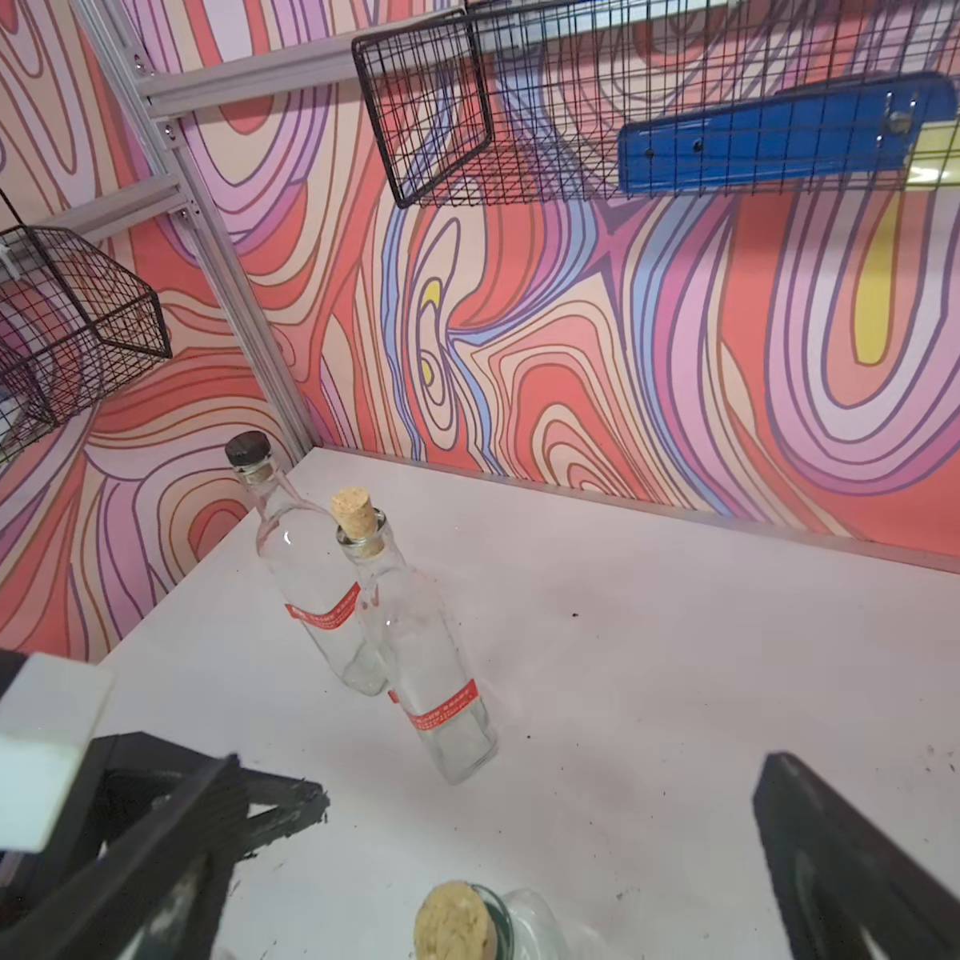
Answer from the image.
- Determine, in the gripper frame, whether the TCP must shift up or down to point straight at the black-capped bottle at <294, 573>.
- Down.
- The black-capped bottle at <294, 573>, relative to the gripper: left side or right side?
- Left.
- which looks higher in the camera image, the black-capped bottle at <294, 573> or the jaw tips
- The black-capped bottle at <294, 573>.
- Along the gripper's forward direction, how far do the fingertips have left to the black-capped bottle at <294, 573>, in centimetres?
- About 28.9 cm.
